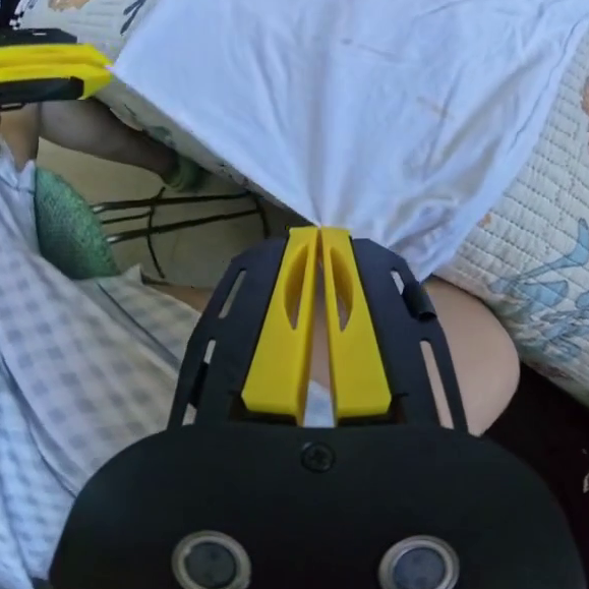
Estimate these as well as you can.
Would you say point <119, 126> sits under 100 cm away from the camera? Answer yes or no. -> yes
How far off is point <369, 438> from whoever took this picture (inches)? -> 2.1
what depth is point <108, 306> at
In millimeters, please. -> 197
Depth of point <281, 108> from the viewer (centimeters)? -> 17.2
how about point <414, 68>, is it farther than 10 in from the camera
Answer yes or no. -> no
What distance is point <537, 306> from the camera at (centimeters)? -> 19.2
